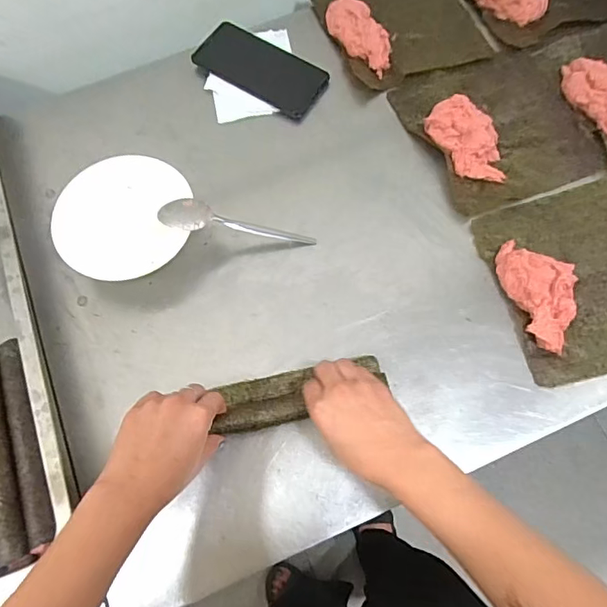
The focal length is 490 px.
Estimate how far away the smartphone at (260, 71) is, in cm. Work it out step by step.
Edges: (205, 38), (317, 100)
Actual size parallel to the image plane: about 16.2 cm
Size in the image = sqrt((317 - 205)^2 + (100 - 38)^2) = 128 px
Distance from the camera = focal length * actual size / size in the image = 490 * 16.2 / 128 = 62.0 cm
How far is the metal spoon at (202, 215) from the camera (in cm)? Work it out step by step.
Edges: (159, 209), (316, 241)
Actual size parallel to the image plane: about 17.1 cm
Size in the image = sqrt((316 - 159)^2 + (241 - 209)^2) = 160 px
Distance from the camera = focal length * actual size / size in the image = 490 * 17.1 / 160 = 52.4 cm
